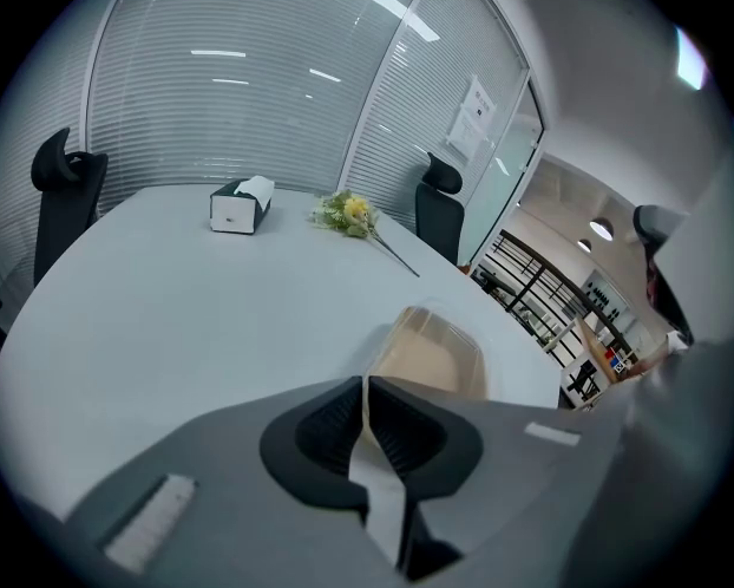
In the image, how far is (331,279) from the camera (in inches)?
10.93

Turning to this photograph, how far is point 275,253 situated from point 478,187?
5.382 ft

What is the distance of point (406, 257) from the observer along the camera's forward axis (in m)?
0.450

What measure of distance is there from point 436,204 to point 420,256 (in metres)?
0.536

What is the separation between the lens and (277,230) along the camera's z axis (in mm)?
343

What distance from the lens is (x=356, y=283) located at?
290 millimetres

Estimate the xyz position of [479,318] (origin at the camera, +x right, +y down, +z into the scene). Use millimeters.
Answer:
(239, 52, 341)

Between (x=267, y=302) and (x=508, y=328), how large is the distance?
0.485 meters

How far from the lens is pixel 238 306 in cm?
18.0

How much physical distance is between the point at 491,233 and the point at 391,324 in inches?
92.90

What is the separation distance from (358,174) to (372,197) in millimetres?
156

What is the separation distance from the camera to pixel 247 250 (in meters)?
0.260

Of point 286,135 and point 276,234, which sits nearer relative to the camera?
point 276,234

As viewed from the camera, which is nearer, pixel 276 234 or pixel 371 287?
pixel 371 287

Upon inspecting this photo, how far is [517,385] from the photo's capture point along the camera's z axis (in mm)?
221

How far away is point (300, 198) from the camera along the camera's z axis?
0.563 meters

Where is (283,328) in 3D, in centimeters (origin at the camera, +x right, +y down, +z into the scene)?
(-9.0, 3.8, 18.2)

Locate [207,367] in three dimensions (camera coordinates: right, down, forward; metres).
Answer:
(-0.141, 0.066, 0.119)

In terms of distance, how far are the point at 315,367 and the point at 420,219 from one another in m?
0.801

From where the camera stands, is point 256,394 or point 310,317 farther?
point 310,317

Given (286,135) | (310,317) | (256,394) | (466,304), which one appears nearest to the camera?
(256,394)

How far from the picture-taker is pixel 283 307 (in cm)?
20.4

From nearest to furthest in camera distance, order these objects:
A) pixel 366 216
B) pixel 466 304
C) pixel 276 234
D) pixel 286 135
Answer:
pixel 276 234 < pixel 466 304 < pixel 366 216 < pixel 286 135
